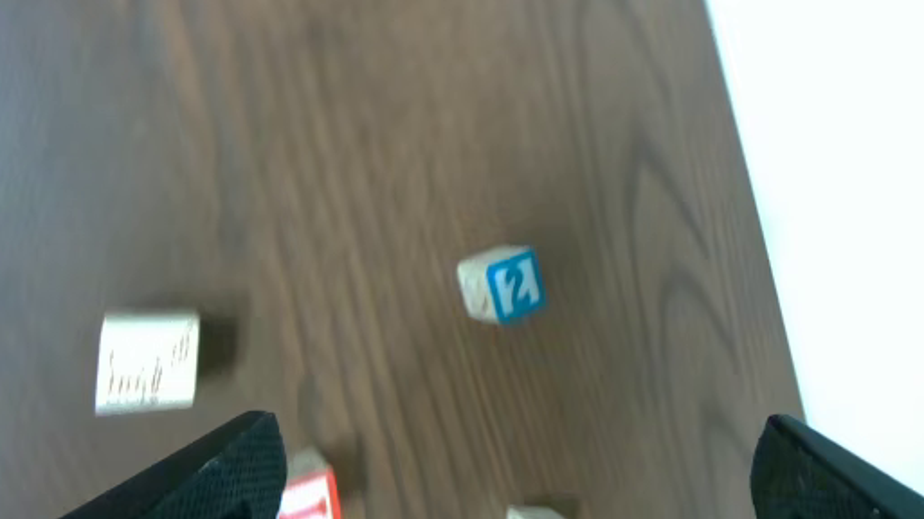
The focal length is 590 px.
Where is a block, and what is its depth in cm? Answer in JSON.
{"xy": [499, 276], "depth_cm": 28.7}
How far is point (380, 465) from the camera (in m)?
0.287
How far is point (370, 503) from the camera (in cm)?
28.4
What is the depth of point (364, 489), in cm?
28.2
